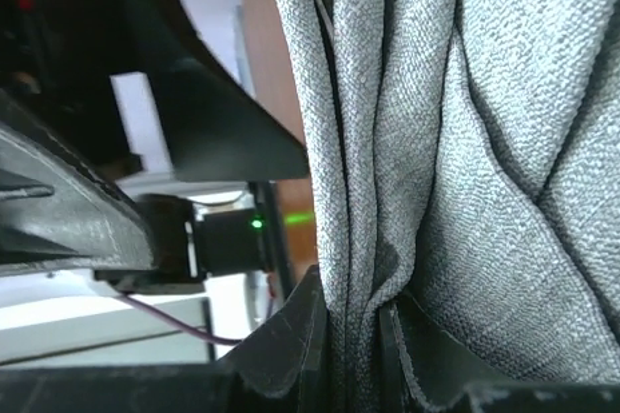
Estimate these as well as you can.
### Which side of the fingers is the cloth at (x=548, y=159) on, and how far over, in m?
right by 0.029

